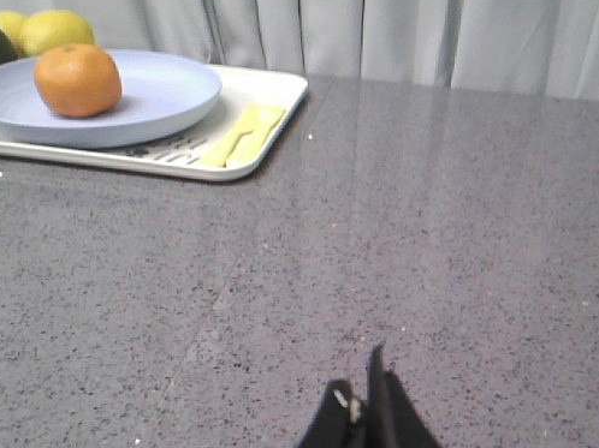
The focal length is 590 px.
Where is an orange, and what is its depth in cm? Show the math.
Location: (77, 79)
Endpoints: (66, 45), (89, 115)
Apparent span = √((89 - 66)² + (115 - 45)²) = 74 px
Actual span ≈ 6.5 cm
Distance from the camera = focal length · actual span / apparent span = 590 · 6.5 / 74 = 51.8 cm
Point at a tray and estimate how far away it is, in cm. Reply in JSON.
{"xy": [171, 155], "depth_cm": 51.5}
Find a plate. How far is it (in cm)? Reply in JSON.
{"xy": [171, 91], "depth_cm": 64.9}
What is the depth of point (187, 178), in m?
0.488
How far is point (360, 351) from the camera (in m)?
0.327
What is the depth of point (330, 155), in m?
0.547
